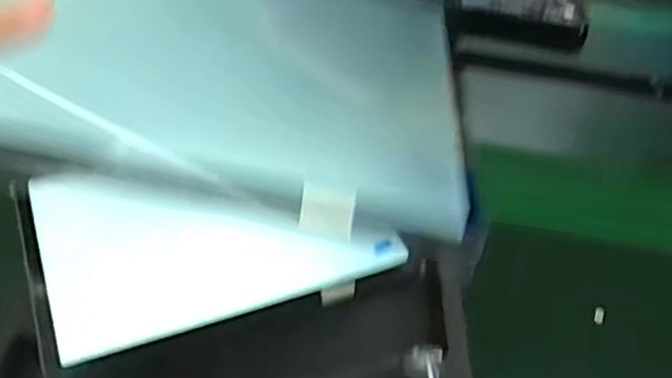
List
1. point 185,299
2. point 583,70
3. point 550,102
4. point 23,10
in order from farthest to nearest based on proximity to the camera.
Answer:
1. point 550,102
2. point 583,70
3. point 185,299
4. point 23,10

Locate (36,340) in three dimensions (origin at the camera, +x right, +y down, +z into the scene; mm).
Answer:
(-173, 87, 362)

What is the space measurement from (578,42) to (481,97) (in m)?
0.226

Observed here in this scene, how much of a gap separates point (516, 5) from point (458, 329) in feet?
2.256

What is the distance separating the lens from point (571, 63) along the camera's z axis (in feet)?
3.211

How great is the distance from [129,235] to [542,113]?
0.849 metres

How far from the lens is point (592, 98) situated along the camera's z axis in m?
1.054

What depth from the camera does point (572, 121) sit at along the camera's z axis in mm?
1099

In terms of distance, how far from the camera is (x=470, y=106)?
1168mm

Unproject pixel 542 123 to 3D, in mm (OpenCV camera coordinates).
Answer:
(362, -116, 1125)

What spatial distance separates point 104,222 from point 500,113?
85.4cm

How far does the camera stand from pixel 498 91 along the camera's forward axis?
3.734ft

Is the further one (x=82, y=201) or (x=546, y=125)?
(x=546, y=125)

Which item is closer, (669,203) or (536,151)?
(536,151)

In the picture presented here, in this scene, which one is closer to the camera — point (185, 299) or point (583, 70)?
point (185, 299)

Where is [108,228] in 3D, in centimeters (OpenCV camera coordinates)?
(-16.5, 2.9, 45.3)

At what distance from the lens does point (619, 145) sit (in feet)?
3.585

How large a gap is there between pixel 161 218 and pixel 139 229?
0.019 meters

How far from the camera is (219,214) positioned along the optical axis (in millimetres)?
479

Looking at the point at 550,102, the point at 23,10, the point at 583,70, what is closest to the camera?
the point at 23,10

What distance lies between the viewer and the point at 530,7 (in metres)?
0.952

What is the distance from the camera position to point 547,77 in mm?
1065

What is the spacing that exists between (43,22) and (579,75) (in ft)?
2.892
